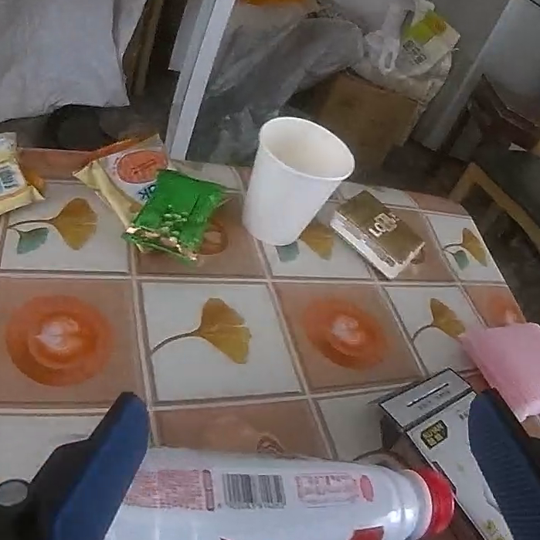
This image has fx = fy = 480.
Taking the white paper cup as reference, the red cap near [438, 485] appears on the right side in the photo.
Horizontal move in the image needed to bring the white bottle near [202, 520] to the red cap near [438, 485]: right.
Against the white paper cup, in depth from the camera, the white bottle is closer.
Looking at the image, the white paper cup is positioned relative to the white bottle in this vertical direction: up.
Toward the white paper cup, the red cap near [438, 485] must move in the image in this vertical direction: up.
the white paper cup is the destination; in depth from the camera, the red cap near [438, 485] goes farther
